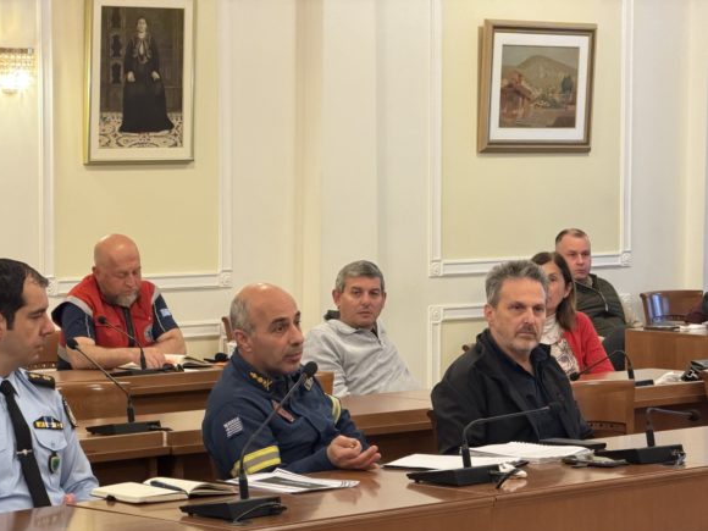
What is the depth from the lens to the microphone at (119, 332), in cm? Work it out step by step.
Edge pixels: (96, 342), (148, 342)
Real size across the line of sight ~ 18.0 cm
Size in the image = 148 - 96 = 52 px
Focal length ~ 2480 px
Depth = focal length * real size / size in the image = 2480 * 18.0 / 52 = 858.5 cm
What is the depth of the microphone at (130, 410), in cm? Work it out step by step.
Edge pixels: (67, 340), (151, 430)
Real size across the line of sight ~ 35.4 cm
Size in the image = sqrt((151 - 67)**2 + (430 - 340)**2) = 123 px
Depth = focal length * real size / size in the image = 2480 * 35.4 / 123 = 713.8 cm
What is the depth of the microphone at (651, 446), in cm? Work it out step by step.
Edge pixels: (594, 452), (683, 461)
Real size across the line of sight ~ 23.7 cm
Size in the image = sqrt((683 - 594)**2 + (461 - 452)**2) = 89 px
Depth = focal length * real size / size in the image = 2480 * 23.7 / 89 = 660.4 cm
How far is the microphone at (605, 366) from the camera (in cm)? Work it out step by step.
Edge pixels: (568, 374), (651, 380)
Real size across the line of sight ~ 27.8 cm
Size in the image = sqrt((651 - 568)**2 + (380 - 374)**2) = 83 px
Depth = focal length * real size / size in the image = 2480 * 27.8 / 83 = 830.7 cm
